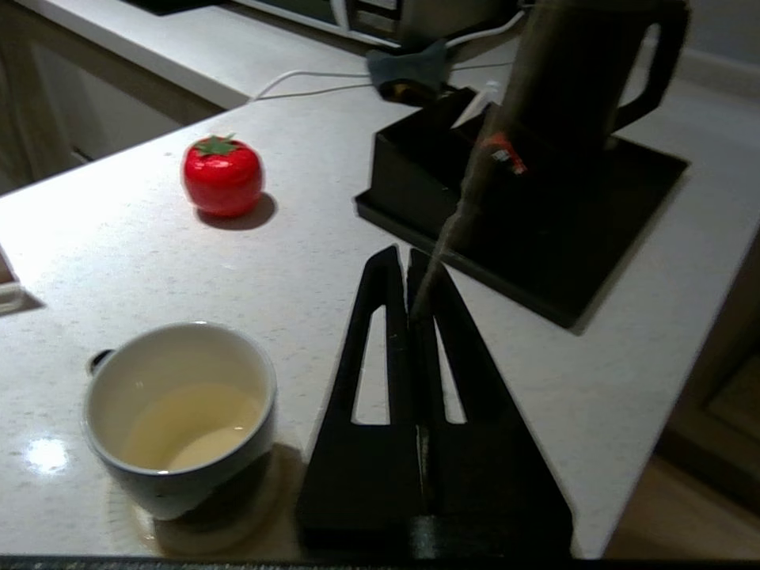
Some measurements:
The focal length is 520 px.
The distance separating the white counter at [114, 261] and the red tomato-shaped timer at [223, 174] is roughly 12.4 cm.
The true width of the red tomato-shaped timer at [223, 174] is 7.3 cm.
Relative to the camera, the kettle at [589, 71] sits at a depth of 50.7 cm.
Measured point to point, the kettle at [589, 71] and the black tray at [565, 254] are 18.7 cm apart.
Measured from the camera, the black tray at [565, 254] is 48.8 cm away.
